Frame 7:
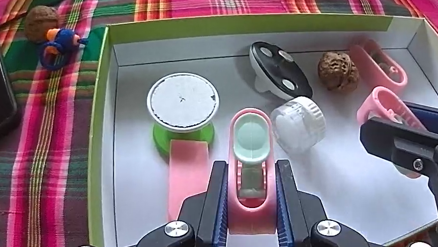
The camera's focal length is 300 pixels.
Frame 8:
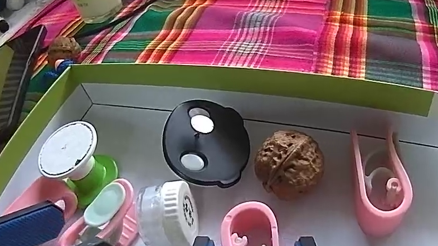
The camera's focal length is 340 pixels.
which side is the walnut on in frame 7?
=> right
